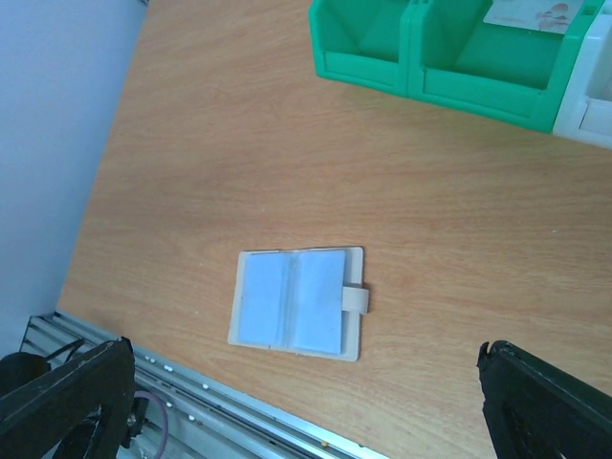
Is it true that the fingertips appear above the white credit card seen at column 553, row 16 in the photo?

no

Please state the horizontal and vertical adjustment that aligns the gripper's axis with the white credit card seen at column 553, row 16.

202 millimeters right, 94 millimeters up

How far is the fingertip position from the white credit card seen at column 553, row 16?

358 millimeters

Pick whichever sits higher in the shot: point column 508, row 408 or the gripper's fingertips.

the gripper's fingertips

